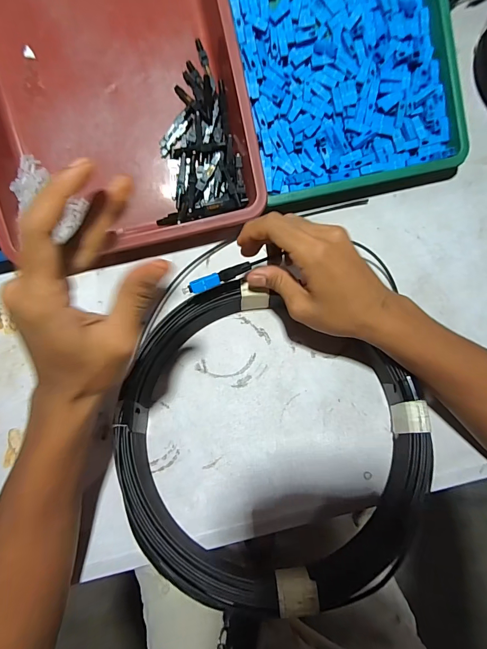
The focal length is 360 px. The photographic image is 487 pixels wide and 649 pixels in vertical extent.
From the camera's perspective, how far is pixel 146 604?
0.442m

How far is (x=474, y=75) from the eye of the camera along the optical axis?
1.473 ft

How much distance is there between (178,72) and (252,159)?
0.134 meters

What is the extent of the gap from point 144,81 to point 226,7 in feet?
0.359

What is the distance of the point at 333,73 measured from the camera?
38.5 centimetres

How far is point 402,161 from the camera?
39.2cm

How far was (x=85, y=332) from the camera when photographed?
0.677ft

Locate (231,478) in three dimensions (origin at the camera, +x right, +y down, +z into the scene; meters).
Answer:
(-0.011, 0.137, 0.317)

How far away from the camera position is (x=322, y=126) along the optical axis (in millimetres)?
393

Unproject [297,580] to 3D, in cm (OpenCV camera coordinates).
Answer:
(3.9, 18.6, 25.8)

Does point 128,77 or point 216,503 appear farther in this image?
point 128,77

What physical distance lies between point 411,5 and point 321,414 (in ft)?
1.440

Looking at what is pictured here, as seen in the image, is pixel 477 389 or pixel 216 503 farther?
pixel 216 503

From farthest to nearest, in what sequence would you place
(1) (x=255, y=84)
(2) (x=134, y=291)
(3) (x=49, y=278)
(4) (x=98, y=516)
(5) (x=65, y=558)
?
(1) (x=255, y=84)
(4) (x=98, y=516)
(5) (x=65, y=558)
(2) (x=134, y=291)
(3) (x=49, y=278)

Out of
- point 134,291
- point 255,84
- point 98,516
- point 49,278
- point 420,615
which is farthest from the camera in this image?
point 420,615

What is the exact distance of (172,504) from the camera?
0.310 meters

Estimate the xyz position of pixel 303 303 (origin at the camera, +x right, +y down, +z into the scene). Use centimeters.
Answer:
(4.8, -1.7, 28.4)

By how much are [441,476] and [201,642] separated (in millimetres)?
326

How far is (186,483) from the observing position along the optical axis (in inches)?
12.45

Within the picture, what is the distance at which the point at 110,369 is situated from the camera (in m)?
0.216

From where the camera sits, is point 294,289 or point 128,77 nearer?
point 294,289

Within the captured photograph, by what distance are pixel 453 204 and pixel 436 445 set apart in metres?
0.263

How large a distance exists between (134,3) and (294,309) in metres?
0.376
